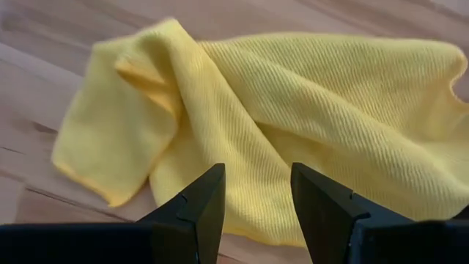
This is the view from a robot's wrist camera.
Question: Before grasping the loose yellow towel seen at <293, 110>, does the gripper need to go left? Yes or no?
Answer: No.

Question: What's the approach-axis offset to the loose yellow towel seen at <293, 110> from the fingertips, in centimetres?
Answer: 4.1

